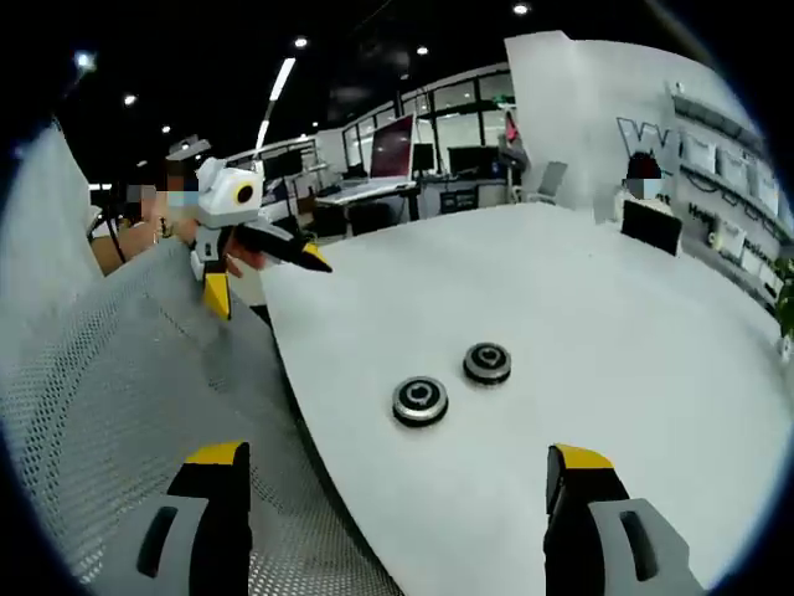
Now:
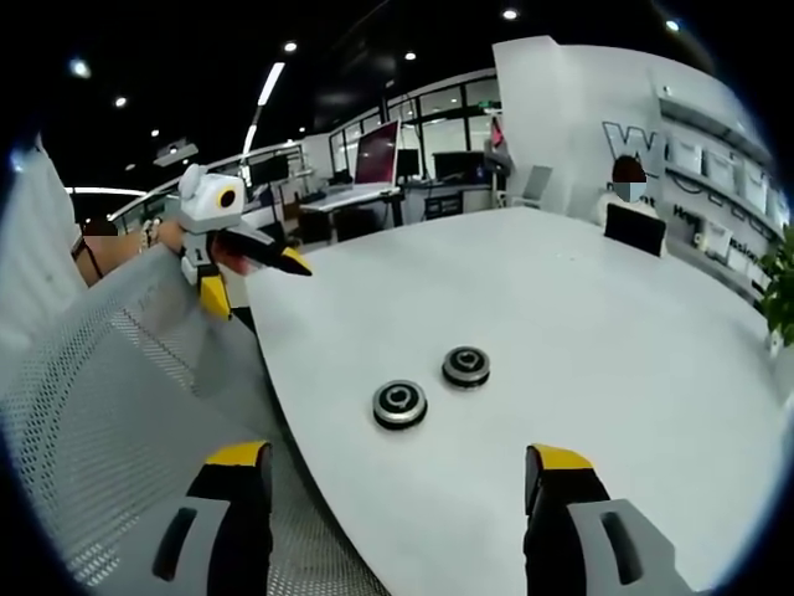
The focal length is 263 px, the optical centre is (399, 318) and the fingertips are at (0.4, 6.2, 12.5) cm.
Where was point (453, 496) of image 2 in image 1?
[473, 496]
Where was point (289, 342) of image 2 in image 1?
[308, 337]
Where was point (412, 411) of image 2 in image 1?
[433, 408]
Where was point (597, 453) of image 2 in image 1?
[614, 455]
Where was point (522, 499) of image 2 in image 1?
[544, 498]
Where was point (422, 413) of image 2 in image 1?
[443, 410]
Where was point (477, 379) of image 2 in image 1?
[498, 376]
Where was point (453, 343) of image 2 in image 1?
[474, 339]
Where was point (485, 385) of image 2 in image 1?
[506, 382]
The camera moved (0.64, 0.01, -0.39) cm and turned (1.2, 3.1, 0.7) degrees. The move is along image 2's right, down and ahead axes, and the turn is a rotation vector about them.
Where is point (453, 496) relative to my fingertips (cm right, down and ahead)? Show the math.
In image 1: (473, 496)
Lens distortion: too large to triangulate
Depth by eye ≈ 14.4 cm
Right of the camera ≈ 3.6 cm
Down from the camera ≈ 11.9 cm
Offset = (right, down, depth) − fingertips = (3.6, 11.9, 14.4) − (0.4, 6.2, 12.5) = (3.2, 5.7, 1.9) cm
Would the fingertips close on that exact spot? no
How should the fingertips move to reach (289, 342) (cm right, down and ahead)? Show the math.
In image 1: (308, 337)
Lens distortion: small
With the camera's turn undone = (308, 337) rotated by (-1.2, -3.1, -0.7) degrees = (292, 344)
Parallax in x = 292 − 289 = 3 px, too small to triangulate
Depth by eye ≈ 30.8 cm
Right of the camera ≈ -13.7 cm
Down from the camera ≈ 3.0 cm
Offset = (right, down, depth) − fingertips = (-13.7, 3.0, 30.8) − (0.4, 6.2, 12.5) = (-14.1, -3.2, 18.3) cm
Would the fingertips close on that exact spot? no
